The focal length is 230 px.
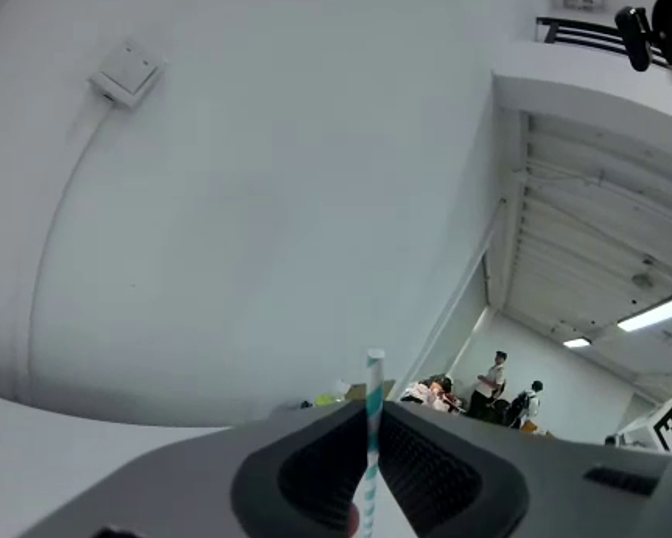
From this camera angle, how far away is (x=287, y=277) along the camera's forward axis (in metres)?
0.583

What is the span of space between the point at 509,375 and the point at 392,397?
4660mm

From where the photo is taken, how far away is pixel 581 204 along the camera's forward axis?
4.300 feet

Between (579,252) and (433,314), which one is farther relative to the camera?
(579,252)

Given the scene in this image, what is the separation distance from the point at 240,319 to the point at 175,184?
0.316 metres

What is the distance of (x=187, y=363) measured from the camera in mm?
468

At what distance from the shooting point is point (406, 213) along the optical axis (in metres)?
0.829

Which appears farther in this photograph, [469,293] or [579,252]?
[469,293]

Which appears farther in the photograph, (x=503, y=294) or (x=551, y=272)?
(x=503, y=294)

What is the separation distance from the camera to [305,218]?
556 mm

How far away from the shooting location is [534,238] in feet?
7.223

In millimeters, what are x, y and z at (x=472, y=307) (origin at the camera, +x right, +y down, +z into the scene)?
(2423, 658, 3706)

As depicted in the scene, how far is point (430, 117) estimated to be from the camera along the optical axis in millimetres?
697

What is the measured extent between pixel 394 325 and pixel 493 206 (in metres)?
1.395

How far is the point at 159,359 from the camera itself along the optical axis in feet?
1.380

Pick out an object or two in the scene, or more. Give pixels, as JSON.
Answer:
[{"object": "thin teal-and-white striped straw", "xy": [374, 400]}]

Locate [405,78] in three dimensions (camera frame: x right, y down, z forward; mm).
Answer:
(178, -555, 563)

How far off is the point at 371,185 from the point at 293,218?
0.847 feet
